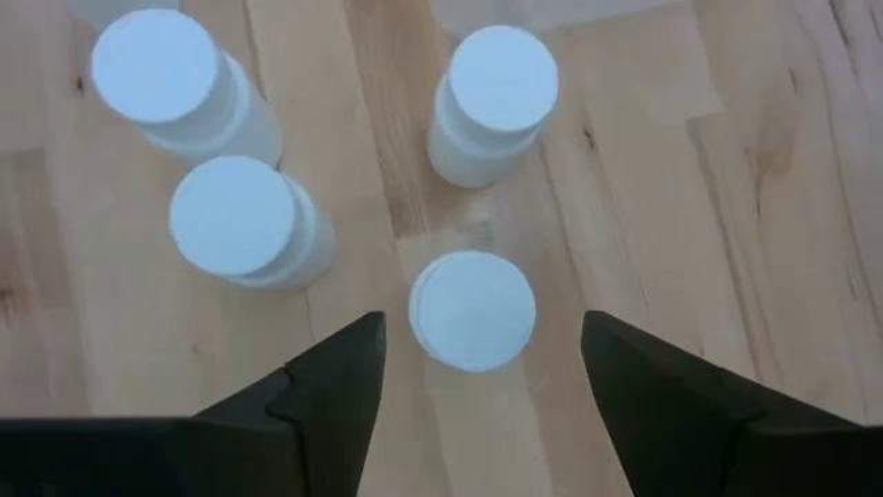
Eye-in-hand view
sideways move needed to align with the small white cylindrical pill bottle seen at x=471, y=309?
Best guess: 0.2 centimeters left.
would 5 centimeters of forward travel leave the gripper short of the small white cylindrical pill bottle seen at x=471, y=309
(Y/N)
N
